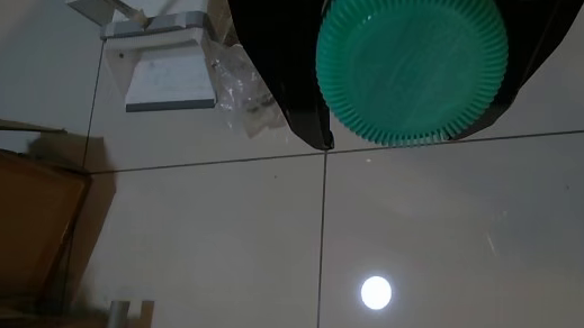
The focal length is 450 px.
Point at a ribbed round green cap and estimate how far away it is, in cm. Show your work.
Position in the image: (412, 44)
Edges: (317, 45), (506, 45)
Span in pixels = 506 − 317 = 189 px
Real span ≈ 2.9 cm
Distance from the camera = focal length × real span / span in pixels = 450 × 2.9 / 189 = 6.9 cm
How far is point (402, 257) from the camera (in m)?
0.637
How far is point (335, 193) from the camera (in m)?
0.689
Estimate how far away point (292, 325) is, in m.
0.683
